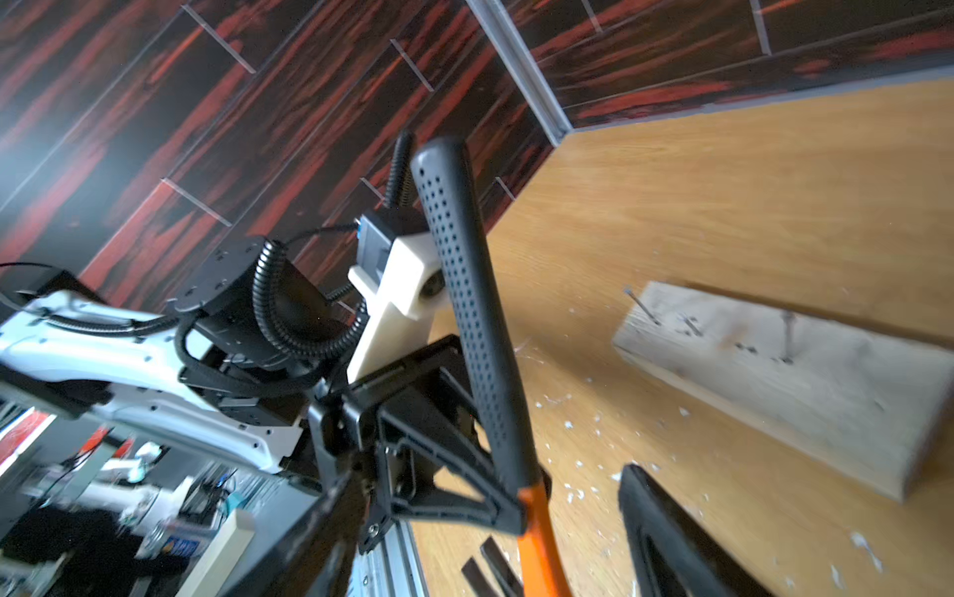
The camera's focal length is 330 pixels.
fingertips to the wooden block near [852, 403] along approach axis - 9.7 cm
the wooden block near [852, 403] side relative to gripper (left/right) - right
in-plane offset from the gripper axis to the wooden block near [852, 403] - 22.8 cm to the right and 6.0 cm down
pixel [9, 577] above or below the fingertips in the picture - below
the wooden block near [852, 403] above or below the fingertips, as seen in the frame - above
